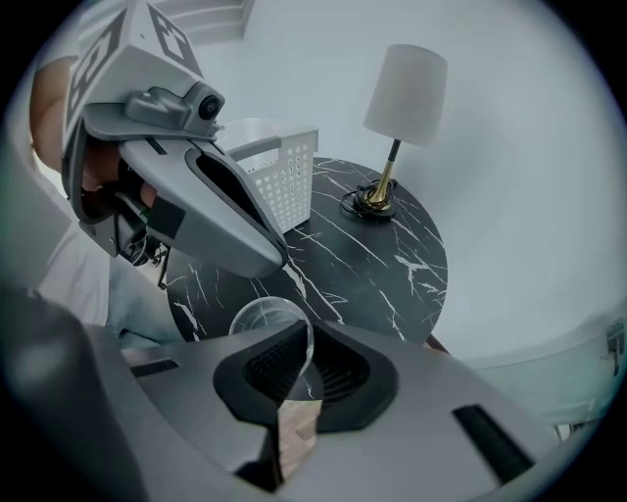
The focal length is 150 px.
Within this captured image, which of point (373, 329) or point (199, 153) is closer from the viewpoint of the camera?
point (199, 153)

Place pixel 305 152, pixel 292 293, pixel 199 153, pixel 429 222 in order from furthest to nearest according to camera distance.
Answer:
1. pixel 429 222
2. pixel 292 293
3. pixel 305 152
4. pixel 199 153

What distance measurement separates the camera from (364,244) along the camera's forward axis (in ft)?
1.098

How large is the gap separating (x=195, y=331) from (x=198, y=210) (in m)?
0.299

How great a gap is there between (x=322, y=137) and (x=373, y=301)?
0.772m

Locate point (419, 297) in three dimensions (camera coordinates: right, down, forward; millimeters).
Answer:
(214, 99, 259)

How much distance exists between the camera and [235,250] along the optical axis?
0.217 ft

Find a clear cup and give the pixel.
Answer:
(258, 317)

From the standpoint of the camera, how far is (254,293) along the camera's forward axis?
0.265 metres

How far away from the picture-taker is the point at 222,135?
0.337 meters

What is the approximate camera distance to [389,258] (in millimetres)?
313

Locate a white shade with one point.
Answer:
(404, 84)

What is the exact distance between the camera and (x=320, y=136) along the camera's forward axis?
2.143 ft

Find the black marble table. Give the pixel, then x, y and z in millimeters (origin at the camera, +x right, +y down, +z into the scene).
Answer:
(372,264), at (123, 32, 305)

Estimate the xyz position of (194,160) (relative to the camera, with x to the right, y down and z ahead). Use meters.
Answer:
(-0.067, -0.049, 0.061)

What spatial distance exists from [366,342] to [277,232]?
0.275 ft

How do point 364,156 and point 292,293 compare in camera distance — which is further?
point 364,156

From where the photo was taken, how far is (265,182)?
220 millimetres

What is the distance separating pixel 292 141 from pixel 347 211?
0.242 metres

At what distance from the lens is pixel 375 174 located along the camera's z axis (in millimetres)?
537
